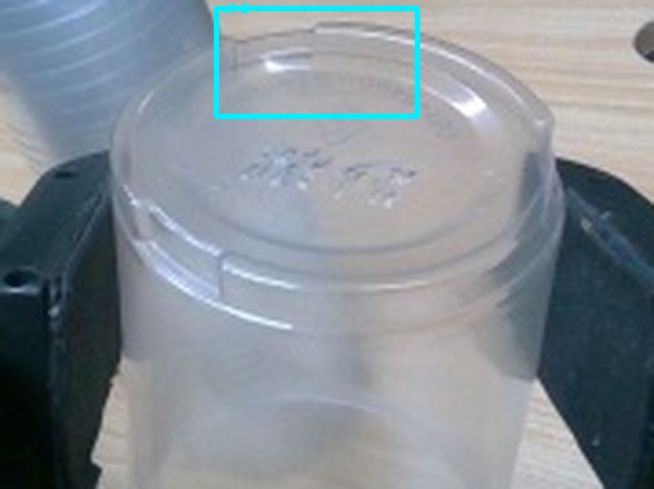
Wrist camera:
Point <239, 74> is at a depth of 93 mm.
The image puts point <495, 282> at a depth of 77 mm.
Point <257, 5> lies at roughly 498 mm from the camera.
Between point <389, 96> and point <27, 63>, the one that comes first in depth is point <389, 96>.
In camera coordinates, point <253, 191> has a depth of 80 mm.
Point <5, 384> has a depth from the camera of 71 mm.
